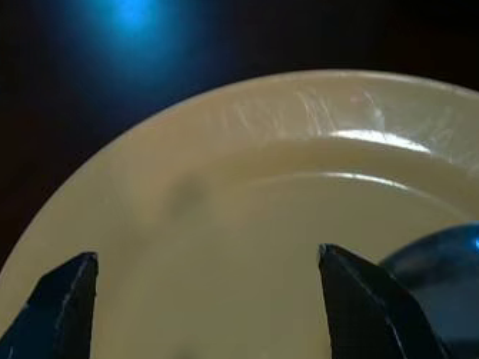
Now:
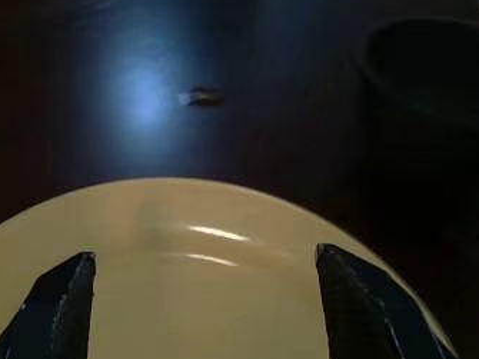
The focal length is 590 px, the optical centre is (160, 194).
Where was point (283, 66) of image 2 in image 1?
out of view
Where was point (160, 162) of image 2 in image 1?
[167, 73]
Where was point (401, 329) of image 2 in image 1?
on the gripper
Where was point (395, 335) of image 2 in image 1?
on the gripper
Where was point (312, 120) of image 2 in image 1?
out of view
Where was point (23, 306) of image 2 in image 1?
on the gripper
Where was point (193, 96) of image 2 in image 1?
out of view
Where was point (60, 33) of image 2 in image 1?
out of view
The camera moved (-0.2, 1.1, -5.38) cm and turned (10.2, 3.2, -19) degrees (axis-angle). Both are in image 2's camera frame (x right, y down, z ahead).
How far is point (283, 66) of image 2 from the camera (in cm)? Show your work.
In image 1: out of view, so can't triangulate
Depth ~ 38.2 cm
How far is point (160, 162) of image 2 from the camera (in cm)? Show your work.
In image 1: (167, 73)
Lens distortion: small
Corrected for the turn = (167, 73) rotated by (-10.2, -3.2, 19) degrees = (156, 181)
Disparity in y = 181 - 162 = 19 px
Pixels from centre = 181 - 194 = -13 px
Depth = (focal length * move down - pixels from centre * move ahead) / disparity = (590 * 1.1 - (-13) * (-5.38)) / 19 = (649 - 69.94) / 19 = 579.06 / 19 = 30.5 cm
